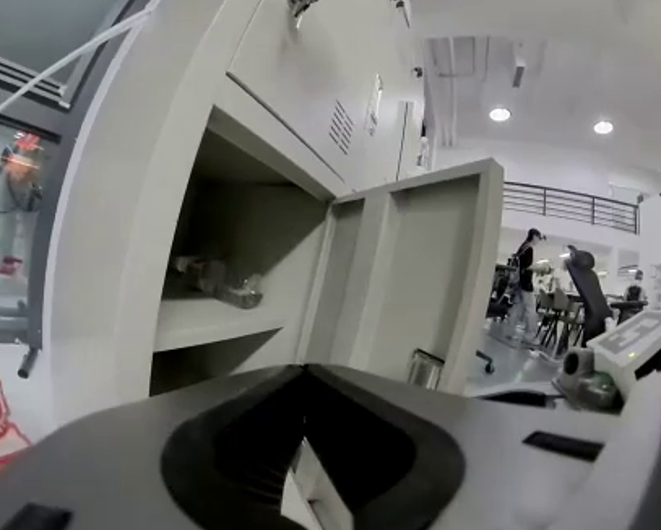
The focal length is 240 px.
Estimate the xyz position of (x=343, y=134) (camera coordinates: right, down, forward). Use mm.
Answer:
(23, -200, 345)

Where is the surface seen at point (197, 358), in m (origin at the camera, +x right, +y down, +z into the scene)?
(-0.299, 0.222, 0.502)

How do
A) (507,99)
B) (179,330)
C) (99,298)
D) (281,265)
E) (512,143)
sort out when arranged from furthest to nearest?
(512,143), (507,99), (281,265), (179,330), (99,298)

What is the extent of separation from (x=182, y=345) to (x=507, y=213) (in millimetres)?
7573

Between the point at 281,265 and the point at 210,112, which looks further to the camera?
the point at 281,265

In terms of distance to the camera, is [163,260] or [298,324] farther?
[298,324]

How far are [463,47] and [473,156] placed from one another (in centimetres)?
302.4

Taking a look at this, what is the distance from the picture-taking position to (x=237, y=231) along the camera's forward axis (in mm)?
484

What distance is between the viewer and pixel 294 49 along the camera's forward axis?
8.14 inches

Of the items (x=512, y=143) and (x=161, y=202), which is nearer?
(x=161, y=202)

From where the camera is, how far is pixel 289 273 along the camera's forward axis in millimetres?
425

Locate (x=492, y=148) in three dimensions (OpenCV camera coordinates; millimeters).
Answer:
(4395, -2961, 5549)

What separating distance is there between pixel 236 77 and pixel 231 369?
1.627 ft

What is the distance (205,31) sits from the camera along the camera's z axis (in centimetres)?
12.2

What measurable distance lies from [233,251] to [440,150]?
720.0 cm

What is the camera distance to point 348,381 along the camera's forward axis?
0.311 ft

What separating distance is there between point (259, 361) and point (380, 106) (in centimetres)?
58.1

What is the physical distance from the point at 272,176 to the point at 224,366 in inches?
15.49

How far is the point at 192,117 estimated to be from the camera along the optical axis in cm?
13.9

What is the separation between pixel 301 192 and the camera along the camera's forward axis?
42.7 cm

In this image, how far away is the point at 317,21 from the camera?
22.5cm

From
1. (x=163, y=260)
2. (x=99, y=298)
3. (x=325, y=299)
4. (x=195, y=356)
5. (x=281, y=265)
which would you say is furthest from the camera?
(x=195, y=356)

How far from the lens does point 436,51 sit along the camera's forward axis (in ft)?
11.569
